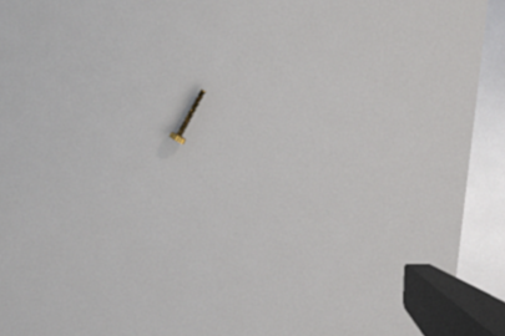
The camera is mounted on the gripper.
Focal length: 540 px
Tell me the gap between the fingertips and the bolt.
~17.0 cm
